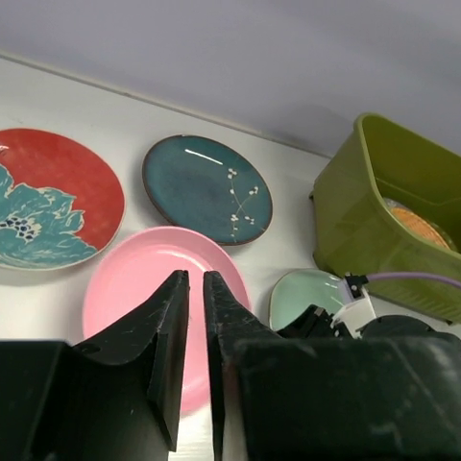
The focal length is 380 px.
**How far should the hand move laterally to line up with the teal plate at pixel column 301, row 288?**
Roughly 144 mm to the right for the teal plate at pixel column 301, row 288.

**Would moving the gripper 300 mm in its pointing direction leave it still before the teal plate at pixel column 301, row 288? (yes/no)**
No.

